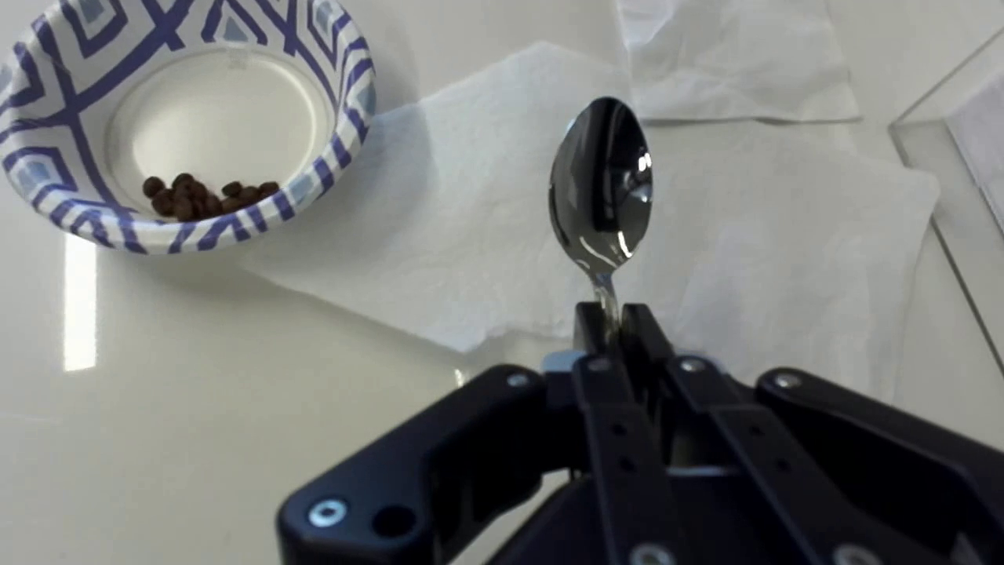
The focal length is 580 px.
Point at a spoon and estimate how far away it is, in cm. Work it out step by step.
Location: (601, 184)
Endpoints: (550, 213), (647, 225)
Apparent span = √((647 - 550)² + (225 - 213)²) = 98 px
Actual span ≈ 3.1 cm
Distance from the camera = focal length · actual span / apparent span = 580 · 3.1 / 98 = 18.3 cm
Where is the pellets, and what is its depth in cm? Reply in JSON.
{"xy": [183, 196], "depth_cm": 25.4}
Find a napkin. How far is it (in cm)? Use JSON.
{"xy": [471, 220], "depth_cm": 26.8}
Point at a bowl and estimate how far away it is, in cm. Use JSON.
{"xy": [220, 118], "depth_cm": 27.4}
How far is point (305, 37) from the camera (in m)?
0.273
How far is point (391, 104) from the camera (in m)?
0.286
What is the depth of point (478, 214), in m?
0.269
